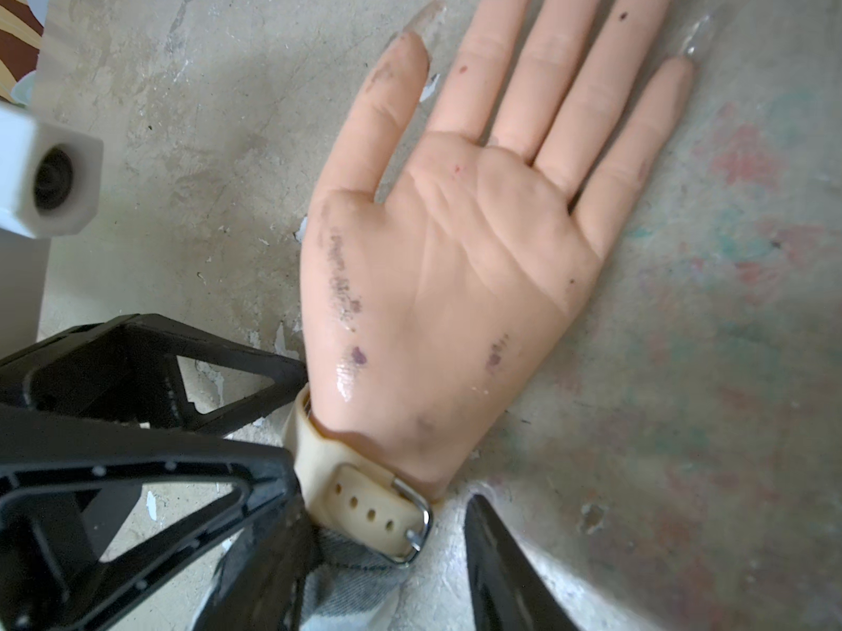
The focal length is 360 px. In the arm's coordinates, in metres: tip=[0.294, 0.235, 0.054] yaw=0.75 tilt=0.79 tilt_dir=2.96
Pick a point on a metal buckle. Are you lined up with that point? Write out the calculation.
Metal buckle: pixel (415, 537)
Going straight down, the gripper lands at: (391, 512)
Offset right in the picture ≈ 0.004 m
Offset up in the picture ≈ -0.007 m
Picture right, in the arm's axes = (cos(yaw), sin(yaw)) = (cos(0.75), sin(0.75)) = (0.732, 0.682)
Picture up, in the arm's axes = (-sin(yaw), cos(yaw)) = (-0.682, 0.732)
Move = offset right * picture right + offset up * picture up = 0.004 * (0.732, 0.682) + (-0.007) * (-0.682, 0.732) = (0.008, -0.002) m
New position = tip + move = (0.294, 0.235) + (0.008, -0.002) = (0.302, 0.233) m
Distance to move = sqrt(0.008^2 + (-0.002)^2) = 0.008 m
Lined up (within 0.02 m)? 0.008 < 0.02, so yes
